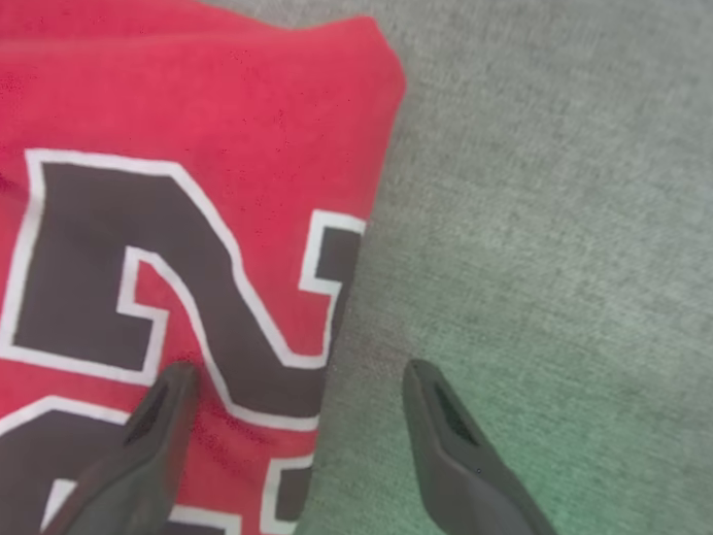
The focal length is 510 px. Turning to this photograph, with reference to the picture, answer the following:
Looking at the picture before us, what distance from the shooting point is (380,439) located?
113mm

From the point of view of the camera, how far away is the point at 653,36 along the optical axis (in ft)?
0.39

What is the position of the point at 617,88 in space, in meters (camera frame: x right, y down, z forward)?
(0.056, -0.039, 0.118)

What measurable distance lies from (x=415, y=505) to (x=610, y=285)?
0.207 feet

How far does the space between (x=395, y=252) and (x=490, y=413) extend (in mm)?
40

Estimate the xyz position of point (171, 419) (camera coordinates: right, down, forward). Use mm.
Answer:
(-31, 26, 83)

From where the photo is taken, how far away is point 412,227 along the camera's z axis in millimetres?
116

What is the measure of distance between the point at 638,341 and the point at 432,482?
0.06 metres

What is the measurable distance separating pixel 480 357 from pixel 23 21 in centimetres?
13.1

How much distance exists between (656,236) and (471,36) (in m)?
0.06

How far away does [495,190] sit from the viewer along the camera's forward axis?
11.6cm

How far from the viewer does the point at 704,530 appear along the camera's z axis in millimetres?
111

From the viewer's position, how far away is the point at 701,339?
11.4 cm

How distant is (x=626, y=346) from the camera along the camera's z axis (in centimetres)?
11.4

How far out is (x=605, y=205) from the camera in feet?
0.38

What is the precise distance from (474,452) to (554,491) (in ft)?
0.14

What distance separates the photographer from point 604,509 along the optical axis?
11.2cm

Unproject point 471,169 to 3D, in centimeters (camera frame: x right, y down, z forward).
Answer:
(2.5, -2.1, 11.7)
